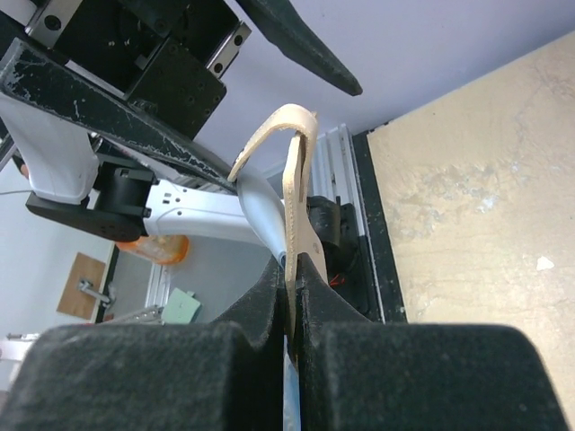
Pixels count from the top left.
**Question:** What's the spatial distance between pixel column 386, row 78 and pixel column 256, row 39? Give it in cm. Say it as you would aloud.
**Answer:** Twenty-four centimetres.

**Question:** What's the range from the camera to pixel column 386, row 78? Give it in cm. Say it as you would aloud.
**Answer:** Sixty-three centimetres.

**Question:** How far off is pixel column 158, row 237 from whoever took this picture? Give it in cm. Say it as you would aloud.
**Answer:** Seventy-nine centimetres.

**Question:** Can you measure pixel column 475, row 22 to pixel column 241, row 140? Give it in cm. Say it as you would aloud.
**Answer:** Forty-seven centimetres.

**Question:** What distance is pixel column 256, row 39 from the camera at? Give it in cm. Say it as you would aloud.
**Answer:** Fifty-seven centimetres.

**Question:** What's the distance from my viewpoint to pixel column 34, row 262? Give it in cm. Say it as you would aloud.
**Answer:** Two hundred thirty-five centimetres.

**Question:** How far do you reckon pixel column 361, row 301 is from pixel column 158, row 237? Give it in cm. Say it as you would aloud.
**Answer:** Forty-nine centimetres.

**Question:** How much farther from the viewer is pixel column 241, row 140 than pixel column 361, row 301? Give it in cm. Say it as you would aloud.
**Answer:** Twenty-three centimetres.

